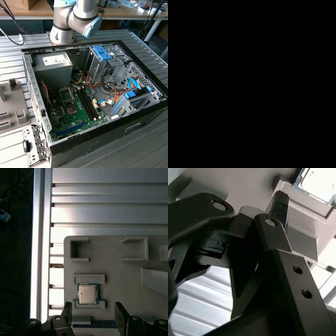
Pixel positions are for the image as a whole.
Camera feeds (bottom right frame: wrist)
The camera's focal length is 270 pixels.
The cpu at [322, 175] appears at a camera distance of 21.6 cm.
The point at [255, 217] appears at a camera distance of 11.7 cm.
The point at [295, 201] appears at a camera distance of 23.7 cm.
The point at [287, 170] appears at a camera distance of 23.2 cm.
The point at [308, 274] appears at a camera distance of 9.1 cm.
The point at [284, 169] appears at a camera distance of 23.1 cm.
